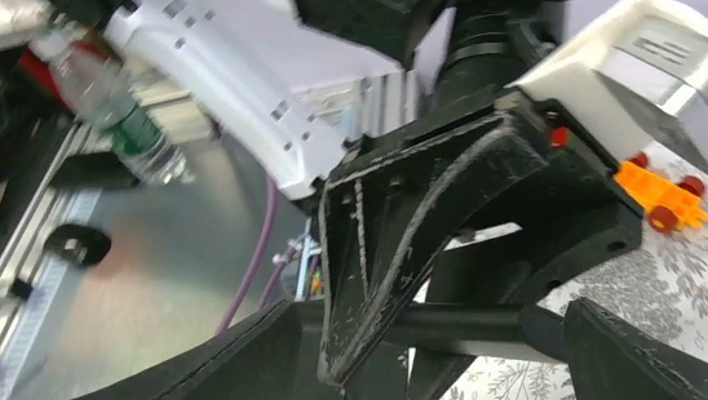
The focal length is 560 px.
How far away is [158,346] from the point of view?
2.117ft

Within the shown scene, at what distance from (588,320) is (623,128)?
0.097 metres

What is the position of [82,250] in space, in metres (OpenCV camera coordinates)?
(-0.341, 0.067, 0.759)

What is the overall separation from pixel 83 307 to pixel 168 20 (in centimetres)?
42.9

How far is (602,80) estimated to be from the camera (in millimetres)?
172

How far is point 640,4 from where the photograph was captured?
163mm

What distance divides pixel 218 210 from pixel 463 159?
0.610m

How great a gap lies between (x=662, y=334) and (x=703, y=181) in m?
0.185

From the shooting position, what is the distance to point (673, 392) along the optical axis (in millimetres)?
75

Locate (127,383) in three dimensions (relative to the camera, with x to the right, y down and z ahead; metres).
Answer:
(-0.036, 0.030, 0.093)

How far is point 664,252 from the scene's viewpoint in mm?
500

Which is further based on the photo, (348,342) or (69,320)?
(69,320)

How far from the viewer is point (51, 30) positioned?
67.6 cm

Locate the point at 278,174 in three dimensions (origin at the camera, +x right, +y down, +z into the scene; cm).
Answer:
(-6.3, -2.1, 50.1)

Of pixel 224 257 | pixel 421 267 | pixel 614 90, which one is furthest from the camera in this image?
pixel 224 257

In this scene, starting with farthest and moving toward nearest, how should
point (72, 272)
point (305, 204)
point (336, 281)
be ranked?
point (72, 272), point (305, 204), point (336, 281)

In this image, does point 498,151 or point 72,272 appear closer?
point 498,151

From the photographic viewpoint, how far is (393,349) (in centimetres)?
53.9

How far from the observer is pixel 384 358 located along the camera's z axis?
0.536m

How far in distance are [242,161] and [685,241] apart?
568 mm

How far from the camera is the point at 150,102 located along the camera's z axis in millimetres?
978

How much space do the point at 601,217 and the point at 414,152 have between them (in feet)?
0.256
